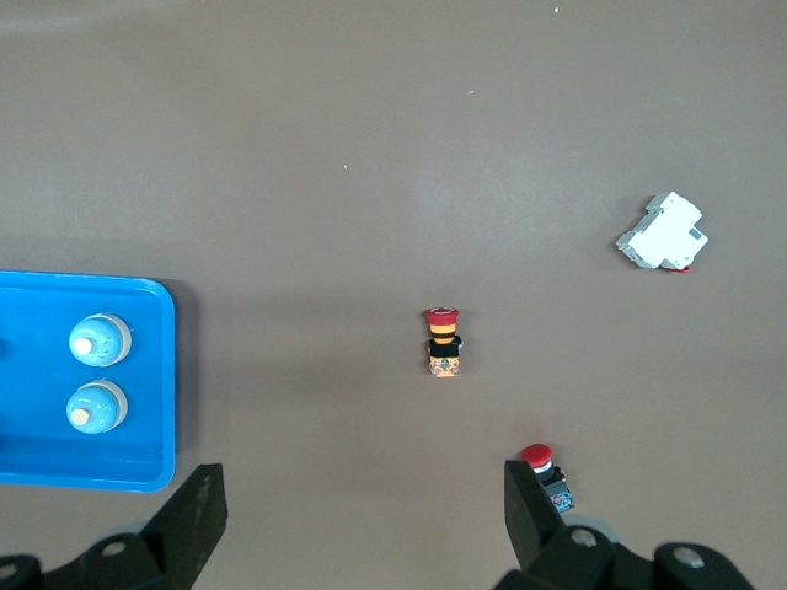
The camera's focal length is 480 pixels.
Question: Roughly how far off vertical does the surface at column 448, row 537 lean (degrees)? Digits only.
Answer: 90

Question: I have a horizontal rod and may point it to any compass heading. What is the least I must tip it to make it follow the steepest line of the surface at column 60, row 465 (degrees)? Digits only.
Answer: 58

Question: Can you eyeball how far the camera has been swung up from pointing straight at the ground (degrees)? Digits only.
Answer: 7

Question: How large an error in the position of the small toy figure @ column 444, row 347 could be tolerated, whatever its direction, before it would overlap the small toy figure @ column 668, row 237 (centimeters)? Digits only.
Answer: 19.1

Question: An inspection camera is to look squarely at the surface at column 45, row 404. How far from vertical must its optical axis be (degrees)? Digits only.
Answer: 1

